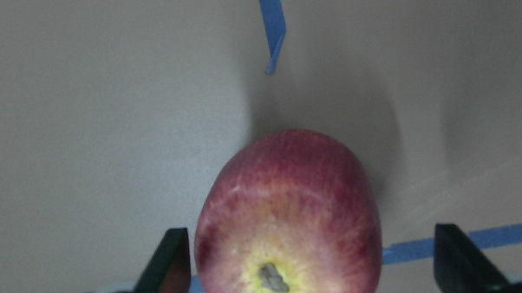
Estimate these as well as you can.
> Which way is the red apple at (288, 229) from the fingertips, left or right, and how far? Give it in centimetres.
left 0.9 centimetres
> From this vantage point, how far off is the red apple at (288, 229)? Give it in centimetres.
13.3 centimetres
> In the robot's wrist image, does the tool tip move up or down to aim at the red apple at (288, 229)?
up
